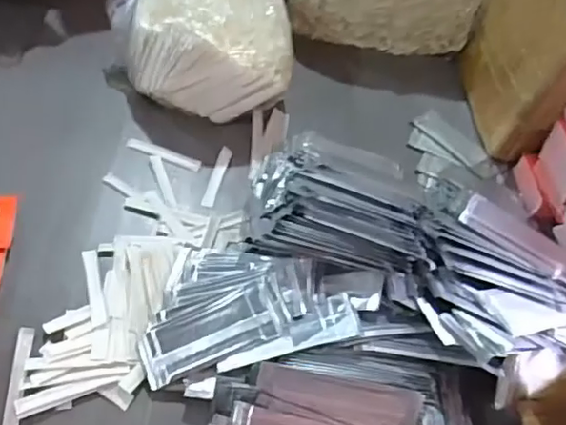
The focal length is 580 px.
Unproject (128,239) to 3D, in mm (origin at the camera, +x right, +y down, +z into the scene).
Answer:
(-157, 27, 567)

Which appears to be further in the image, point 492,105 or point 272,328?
point 492,105

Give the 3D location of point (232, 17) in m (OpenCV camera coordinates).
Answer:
(-0.061, -0.231, 0.680)

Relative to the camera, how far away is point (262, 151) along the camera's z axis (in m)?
0.691

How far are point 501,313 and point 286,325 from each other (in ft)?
0.605

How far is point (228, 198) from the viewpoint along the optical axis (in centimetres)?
63.9

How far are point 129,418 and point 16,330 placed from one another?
5.09 inches

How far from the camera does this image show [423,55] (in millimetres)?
880

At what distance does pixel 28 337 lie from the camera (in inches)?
19.20

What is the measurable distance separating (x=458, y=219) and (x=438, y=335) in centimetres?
17.7

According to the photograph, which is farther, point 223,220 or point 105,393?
point 223,220

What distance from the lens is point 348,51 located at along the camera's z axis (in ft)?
2.856

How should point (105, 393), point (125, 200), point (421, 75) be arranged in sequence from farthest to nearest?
point (421, 75), point (125, 200), point (105, 393)

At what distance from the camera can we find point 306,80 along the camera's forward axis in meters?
0.810

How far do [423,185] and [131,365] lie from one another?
1.322ft

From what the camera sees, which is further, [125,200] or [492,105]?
[492,105]

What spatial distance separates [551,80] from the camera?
2.217 ft

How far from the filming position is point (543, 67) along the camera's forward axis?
67.8 centimetres

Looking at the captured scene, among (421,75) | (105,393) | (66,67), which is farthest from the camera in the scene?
(421,75)

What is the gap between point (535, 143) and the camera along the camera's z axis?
0.730m

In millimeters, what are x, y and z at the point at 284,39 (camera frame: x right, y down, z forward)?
(0, -210, 704)

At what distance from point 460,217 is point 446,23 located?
0.339 meters

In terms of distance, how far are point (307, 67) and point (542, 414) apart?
51.6 centimetres
